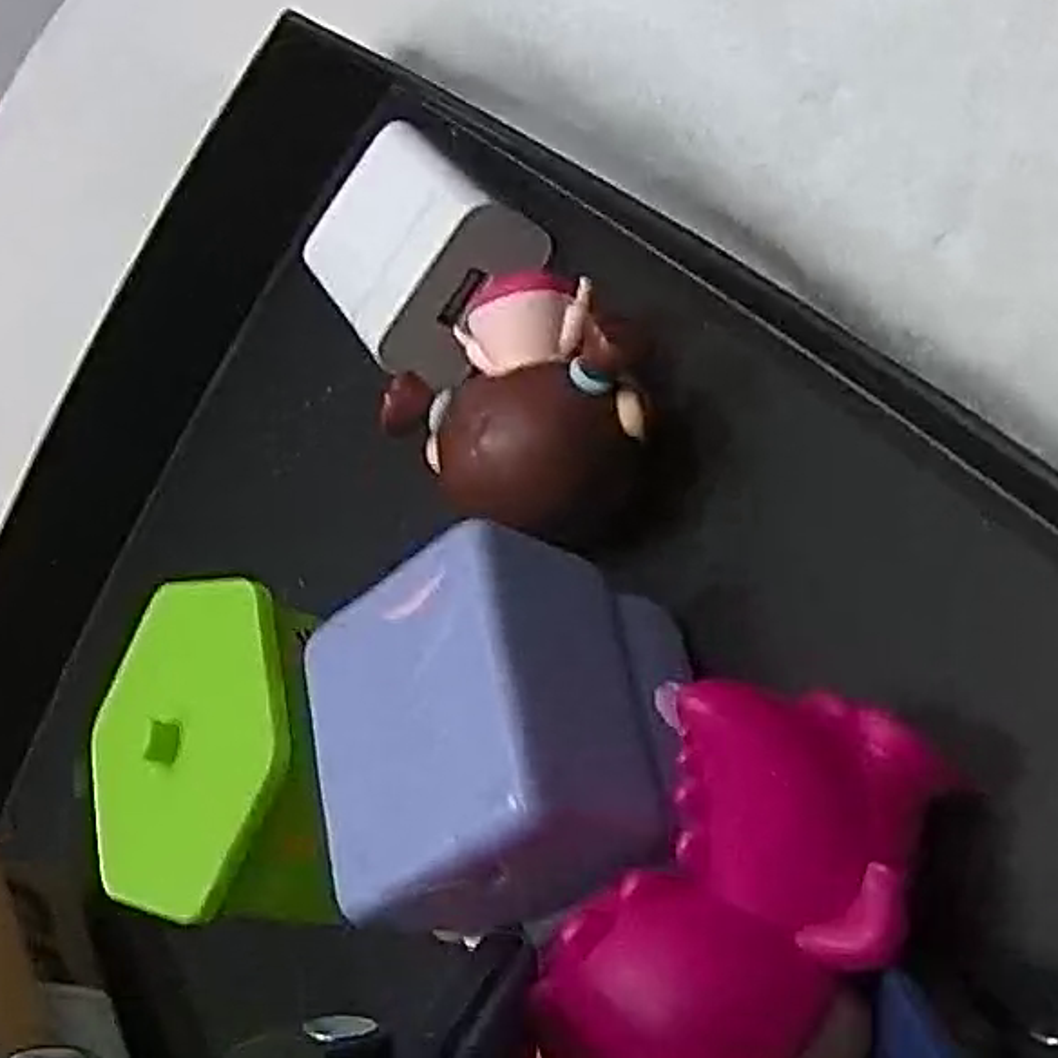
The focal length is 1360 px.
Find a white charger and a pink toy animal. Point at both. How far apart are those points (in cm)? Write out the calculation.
White charger: at (408, 258), depth ~ 21.2 cm
Pink toy animal: at (740, 897), depth ~ 12.4 cm
Difference in the image plane ~ 10.2 cm
Depth difference = 21.2 - 12.4 = 8.8 cm
Straight-line distance = sqrt(difference in the image plane**2 + depth difference**2) = sqrt(10.2**2 + 8.8**2) = 13.5 cm
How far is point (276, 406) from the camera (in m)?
0.261
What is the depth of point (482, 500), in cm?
17.8
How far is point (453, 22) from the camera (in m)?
0.248
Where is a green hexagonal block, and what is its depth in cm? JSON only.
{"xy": [178, 745], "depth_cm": 18.2}
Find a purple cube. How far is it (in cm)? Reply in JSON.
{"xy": [484, 736], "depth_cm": 14.5}
